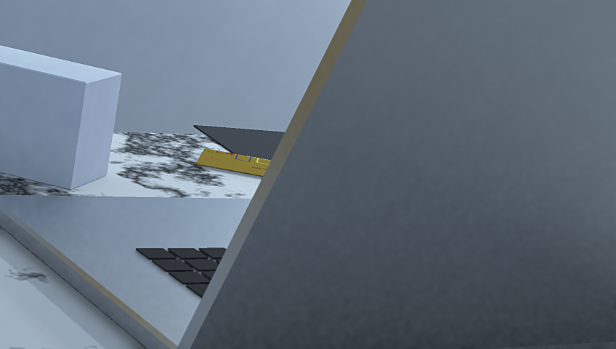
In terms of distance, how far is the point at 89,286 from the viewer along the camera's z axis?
0.74m

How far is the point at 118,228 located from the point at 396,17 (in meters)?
0.31

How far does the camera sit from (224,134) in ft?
3.90

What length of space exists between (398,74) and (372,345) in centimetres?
17.2

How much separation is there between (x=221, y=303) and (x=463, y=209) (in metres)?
0.12

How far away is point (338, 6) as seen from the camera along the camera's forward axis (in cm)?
160.7

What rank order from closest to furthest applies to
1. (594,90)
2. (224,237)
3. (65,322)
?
(594,90)
(65,322)
(224,237)

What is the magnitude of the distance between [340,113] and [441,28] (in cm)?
5.1

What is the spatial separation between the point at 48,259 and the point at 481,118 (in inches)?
10.41

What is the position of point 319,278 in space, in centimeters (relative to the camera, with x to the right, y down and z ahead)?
(0.5, 4.5, 66.4)

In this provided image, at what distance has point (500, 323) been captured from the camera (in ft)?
2.46

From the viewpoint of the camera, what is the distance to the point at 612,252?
0.75 meters

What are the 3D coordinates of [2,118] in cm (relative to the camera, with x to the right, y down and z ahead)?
(-19.1, -3.5, 95.4)

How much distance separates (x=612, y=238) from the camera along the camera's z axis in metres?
0.74

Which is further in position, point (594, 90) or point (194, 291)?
point (194, 291)

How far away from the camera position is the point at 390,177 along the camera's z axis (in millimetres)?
635

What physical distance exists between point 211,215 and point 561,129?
11.54 inches

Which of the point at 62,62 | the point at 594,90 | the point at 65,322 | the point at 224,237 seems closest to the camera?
the point at 594,90

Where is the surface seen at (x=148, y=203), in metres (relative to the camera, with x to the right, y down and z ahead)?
(-0.094, 0.017, 0.901)

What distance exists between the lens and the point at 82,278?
0.75 m

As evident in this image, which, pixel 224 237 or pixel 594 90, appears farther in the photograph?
pixel 224 237

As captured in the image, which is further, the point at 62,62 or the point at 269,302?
the point at 62,62

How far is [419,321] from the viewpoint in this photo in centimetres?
72.0
